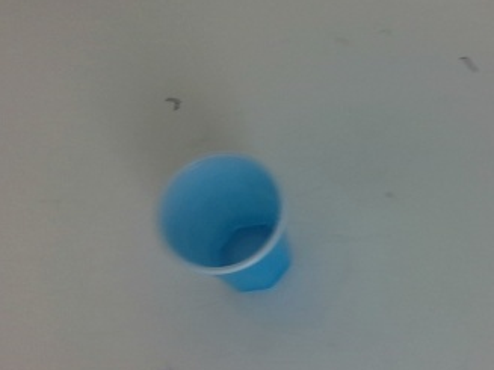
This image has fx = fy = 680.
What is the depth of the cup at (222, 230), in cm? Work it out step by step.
Physical span ≈ 7.4 cm
Edge pixels: (214, 156), (229, 284)
Apparent span = √((229 - 214)² + (284 - 156)²) = 129 px
Depth = focal length · physical span / apparent span = 680 · 7.4 / 129 = 39.0 cm
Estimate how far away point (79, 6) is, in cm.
53.6
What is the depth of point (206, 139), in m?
0.477
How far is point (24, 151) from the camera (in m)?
0.488
